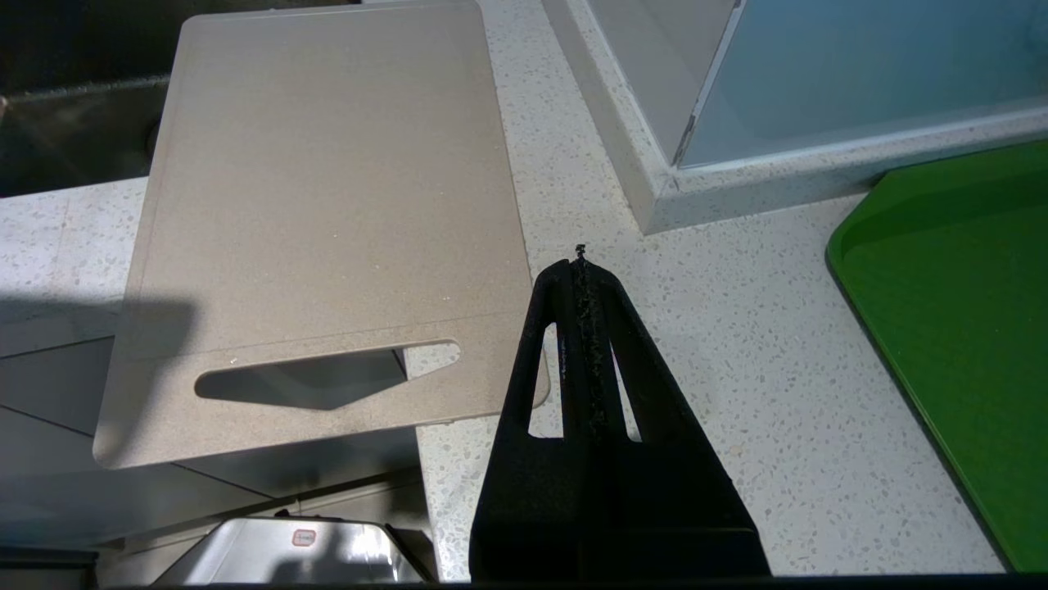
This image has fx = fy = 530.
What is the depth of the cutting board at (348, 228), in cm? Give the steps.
Actual size ≈ 25.1 cm
Edge pixels: (135, 243), (518, 217)
Apparent size = √((518 − 135)² + (243 − 217)²) = 384 px
Depth = focal length × actual size ÷ apparent size = 530 × 25.1 ÷ 384 = 34.6 cm
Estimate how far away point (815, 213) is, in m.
0.363
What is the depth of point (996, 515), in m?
0.270
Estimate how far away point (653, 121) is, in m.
0.329
